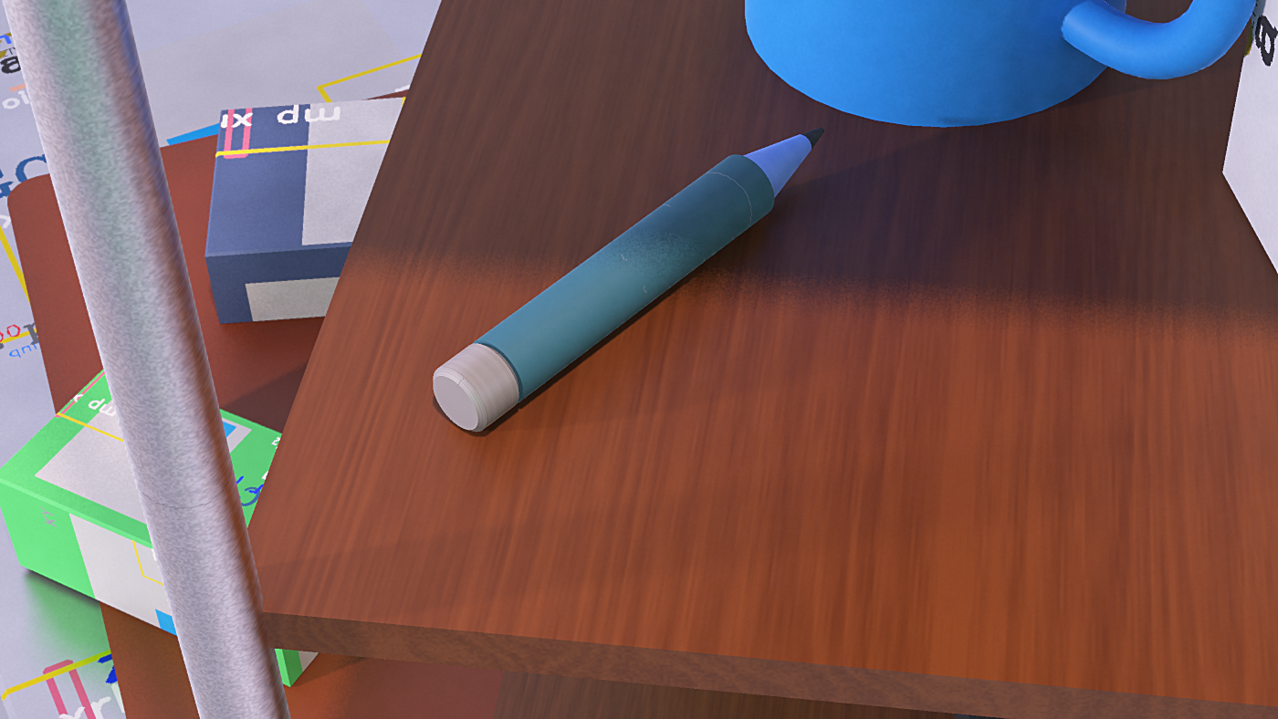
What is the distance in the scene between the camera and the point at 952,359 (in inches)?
14.66

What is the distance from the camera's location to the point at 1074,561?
1.113 feet

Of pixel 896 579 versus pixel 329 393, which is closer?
pixel 896 579

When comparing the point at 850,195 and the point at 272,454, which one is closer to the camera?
the point at 850,195

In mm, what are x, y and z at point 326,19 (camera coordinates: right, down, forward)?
(-115, -125, 818)

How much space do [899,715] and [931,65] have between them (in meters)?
0.21

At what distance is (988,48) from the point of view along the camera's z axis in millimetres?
406

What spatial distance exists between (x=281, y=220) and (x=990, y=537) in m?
0.39

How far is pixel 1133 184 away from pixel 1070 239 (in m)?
0.02

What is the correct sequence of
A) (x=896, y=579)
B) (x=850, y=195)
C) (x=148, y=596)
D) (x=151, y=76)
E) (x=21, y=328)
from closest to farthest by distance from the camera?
1. (x=896, y=579)
2. (x=850, y=195)
3. (x=148, y=596)
4. (x=21, y=328)
5. (x=151, y=76)

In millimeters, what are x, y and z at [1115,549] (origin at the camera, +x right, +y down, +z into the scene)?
(73, 29, 341)

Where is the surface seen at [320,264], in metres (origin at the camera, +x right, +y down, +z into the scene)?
(-0.097, -0.029, 0.682)

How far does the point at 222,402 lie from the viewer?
671 millimetres

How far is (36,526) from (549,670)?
0.31 meters

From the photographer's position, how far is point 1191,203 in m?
0.40

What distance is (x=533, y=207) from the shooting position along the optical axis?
0.41 metres

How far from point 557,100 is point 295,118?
313mm

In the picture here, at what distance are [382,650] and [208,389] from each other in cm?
5.7

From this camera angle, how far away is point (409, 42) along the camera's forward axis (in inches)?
31.73

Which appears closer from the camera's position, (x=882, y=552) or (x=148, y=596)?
(x=882, y=552)

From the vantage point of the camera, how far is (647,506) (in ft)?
1.15

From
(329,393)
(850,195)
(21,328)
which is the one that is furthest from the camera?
(21,328)

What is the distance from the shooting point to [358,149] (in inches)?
28.02
